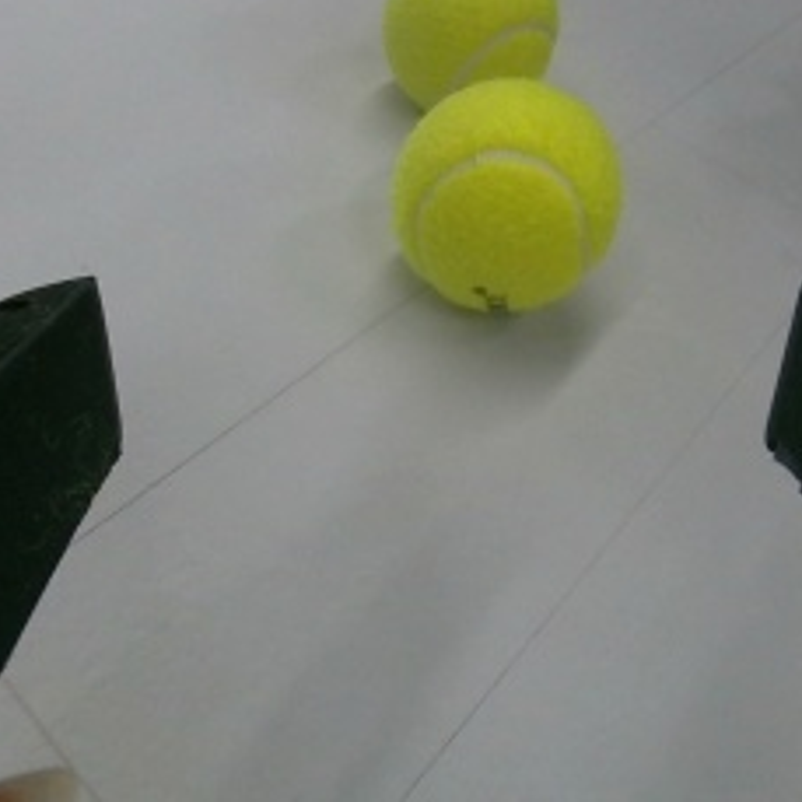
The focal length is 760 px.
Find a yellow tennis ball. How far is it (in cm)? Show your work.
Position in the image: (471, 8)
Endpoints: (386, 35), (555, 35)
Size in the image = 555 − 386 = 169 px
Actual size ≈ 6.0 cm
Distance = focal length × actual size ÷ size in the image = 760 × 6.0 ÷ 169 = 27.0 cm
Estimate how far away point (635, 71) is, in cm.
35.3
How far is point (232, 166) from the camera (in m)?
0.269
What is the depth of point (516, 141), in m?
0.195
